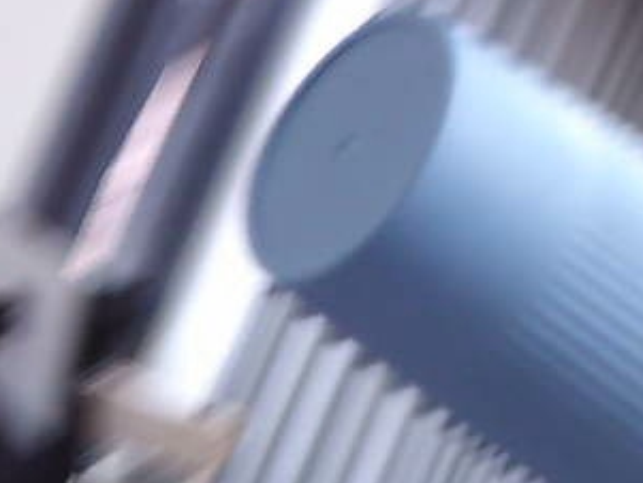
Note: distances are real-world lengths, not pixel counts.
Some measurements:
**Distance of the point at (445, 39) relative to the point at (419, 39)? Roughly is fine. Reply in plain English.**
1 centimeter

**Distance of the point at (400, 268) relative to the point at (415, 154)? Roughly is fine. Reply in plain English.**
3 centimeters

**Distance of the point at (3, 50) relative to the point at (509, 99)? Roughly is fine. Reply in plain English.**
123 centimeters

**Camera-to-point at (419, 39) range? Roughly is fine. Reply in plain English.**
It's about 28 centimeters away.

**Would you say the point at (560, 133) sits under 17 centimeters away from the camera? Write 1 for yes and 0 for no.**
0

